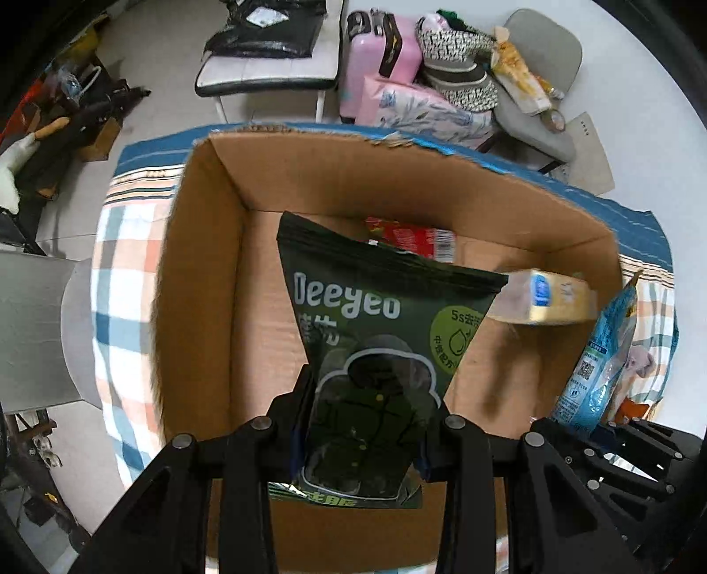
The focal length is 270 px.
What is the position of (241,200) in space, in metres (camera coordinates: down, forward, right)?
(-0.079, 0.190, -0.090)

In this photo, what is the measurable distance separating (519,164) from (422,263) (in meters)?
1.468

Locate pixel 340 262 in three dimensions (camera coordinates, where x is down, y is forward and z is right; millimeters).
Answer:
(-11, 77, -4)

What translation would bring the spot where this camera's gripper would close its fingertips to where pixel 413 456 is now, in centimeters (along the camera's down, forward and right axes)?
(2.0, -4.9, 2.0)

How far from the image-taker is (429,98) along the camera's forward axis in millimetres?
686

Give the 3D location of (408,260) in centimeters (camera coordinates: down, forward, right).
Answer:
(-1.1, 7.7, 1.5)

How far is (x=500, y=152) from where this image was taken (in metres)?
1.084

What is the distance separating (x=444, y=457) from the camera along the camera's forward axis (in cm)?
6.9

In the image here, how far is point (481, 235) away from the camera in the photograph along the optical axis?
23.8 centimetres

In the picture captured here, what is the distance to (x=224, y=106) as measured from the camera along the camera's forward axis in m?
0.918

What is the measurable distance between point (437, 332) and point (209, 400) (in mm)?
161

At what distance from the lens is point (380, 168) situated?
0.482ft

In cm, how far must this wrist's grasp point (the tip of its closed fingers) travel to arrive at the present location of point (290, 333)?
10.1

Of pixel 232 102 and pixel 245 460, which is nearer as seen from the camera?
pixel 245 460

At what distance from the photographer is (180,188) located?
0.106 m

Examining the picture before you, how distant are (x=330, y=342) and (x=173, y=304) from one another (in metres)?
0.095

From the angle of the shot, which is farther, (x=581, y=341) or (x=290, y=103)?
(x=290, y=103)

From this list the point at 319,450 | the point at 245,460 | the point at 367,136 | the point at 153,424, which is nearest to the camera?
the point at 245,460

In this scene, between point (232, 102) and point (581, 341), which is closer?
point (581, 341)

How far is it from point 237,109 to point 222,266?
4.012 ft

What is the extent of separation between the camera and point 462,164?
5.23 inches

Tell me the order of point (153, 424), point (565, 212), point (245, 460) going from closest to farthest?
1. point (245, 460)
2. point (565, 212)
3. point (153, 424)

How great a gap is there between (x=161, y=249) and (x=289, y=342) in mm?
132

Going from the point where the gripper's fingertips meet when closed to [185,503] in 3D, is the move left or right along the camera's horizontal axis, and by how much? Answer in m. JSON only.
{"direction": "left", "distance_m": 0.042}

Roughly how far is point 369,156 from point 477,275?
0.320ft

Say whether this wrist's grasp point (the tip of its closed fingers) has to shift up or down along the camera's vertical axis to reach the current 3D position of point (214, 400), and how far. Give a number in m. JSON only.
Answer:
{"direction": "down", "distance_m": 0.039}

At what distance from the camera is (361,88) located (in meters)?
0.682
